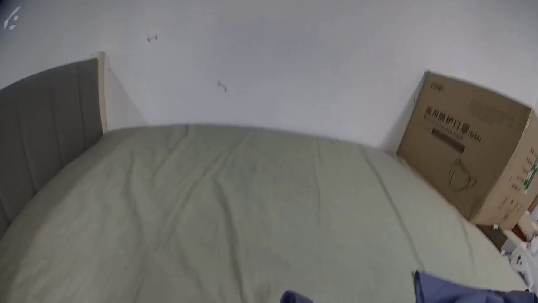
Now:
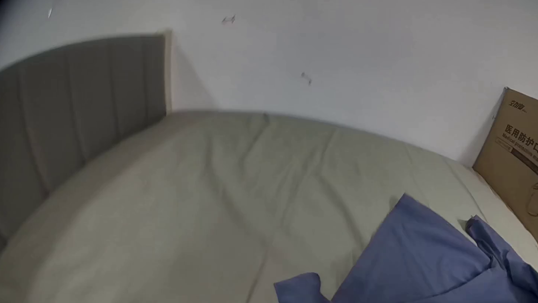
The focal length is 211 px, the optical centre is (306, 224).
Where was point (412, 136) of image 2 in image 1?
[329, 129]
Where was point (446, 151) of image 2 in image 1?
[367, 140]
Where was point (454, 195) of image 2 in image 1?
[357, 180]
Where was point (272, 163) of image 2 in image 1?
[177, 174]
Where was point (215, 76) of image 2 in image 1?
[143, 94]
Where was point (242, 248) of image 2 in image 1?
[141, 245]
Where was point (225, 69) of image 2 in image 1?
[151, 86]
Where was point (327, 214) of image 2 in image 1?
[210, 212]
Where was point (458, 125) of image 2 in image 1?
[377, 113]
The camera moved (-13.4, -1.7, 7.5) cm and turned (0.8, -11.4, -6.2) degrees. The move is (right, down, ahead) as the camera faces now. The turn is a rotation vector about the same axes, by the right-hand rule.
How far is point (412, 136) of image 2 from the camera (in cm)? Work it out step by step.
In image 1: (329, 129)
Lens distortion: too large to triangulate
Depth ≈ 81.6 cm
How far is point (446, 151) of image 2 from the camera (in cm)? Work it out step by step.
In image 1: (367, 140)
Lens distortion: too large to triangulate
Depth ≈ 84.4 cm
